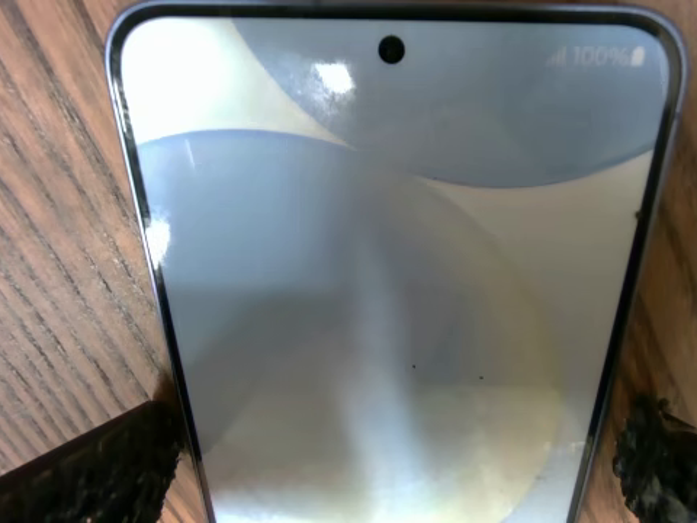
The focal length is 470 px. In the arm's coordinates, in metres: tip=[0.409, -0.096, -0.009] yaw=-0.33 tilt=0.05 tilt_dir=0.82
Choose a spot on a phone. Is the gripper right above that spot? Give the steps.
Phone: pixel (395, 157)
Where the gripper would land: (400, 429)
Gap right in the picture ≈ -0.001 m
Gap up in the picture ≈ 0.055 m
Picture right, in the arm's axes = (cos(yaw), sin(yaw)) = (cos(-0.33), sin(-0.33)) = (0.946, -0.324)
Picture up, in the arm's axes = (-sin(yaw), cos(yaw)) = (0.324, 0.946)
Move = gap right × picture right + gap up × picture up = -0.001 × (0.946, -0.324) + 0.055 × (0.324, 0.946) = (0.017, 0.052) m
Target = tip + move = (0.409, -0.096) + (0.017, 0.052) = (0.426, -0.044) m
Distance to move = √(0.017² + 0.052²) = 0.055 m
Lined up (within 0.02 m)? 0.055 ≥ 0.02, so no
